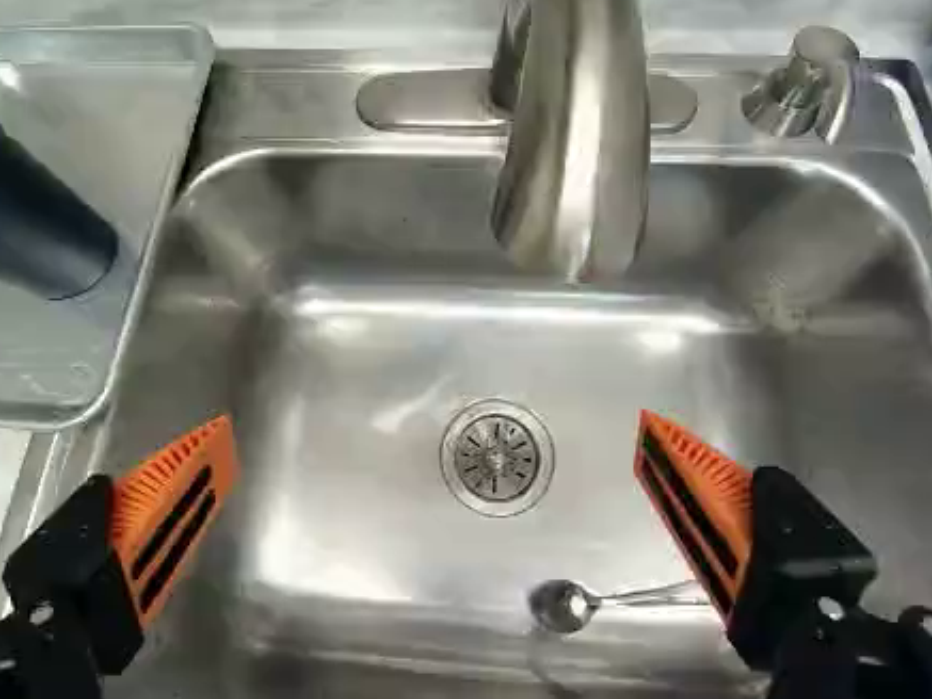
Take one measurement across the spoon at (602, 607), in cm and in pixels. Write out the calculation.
True size ≈ 14.3 cm
Opposite edges: (529, 607), (687, 607)
Size in the image = 687 - 529 = 158 px
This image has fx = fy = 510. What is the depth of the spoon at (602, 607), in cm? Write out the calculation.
Distance = focal length * true size / size in the image = 510 * 14.3 / 158 = 46.2 cm
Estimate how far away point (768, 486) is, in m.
0.126
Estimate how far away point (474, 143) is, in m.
0.388
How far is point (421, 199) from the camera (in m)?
0.437
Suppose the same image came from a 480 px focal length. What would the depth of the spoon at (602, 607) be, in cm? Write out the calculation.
Distance = focal length * true size / size in the image = 480 * 14.3 / 158 = 43.4 cm
